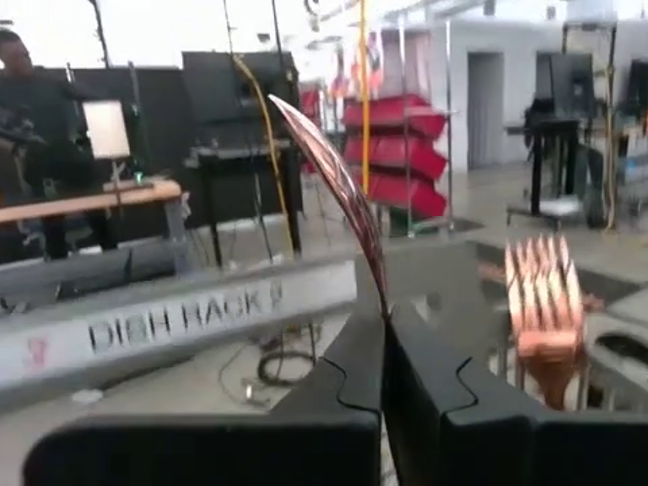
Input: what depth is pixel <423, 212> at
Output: Somewhere near 11.9 ft.
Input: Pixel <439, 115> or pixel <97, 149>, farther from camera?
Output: Pixel <439, 115> sits farther back.
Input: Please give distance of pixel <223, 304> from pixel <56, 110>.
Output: The distance is about 9.5 ft.
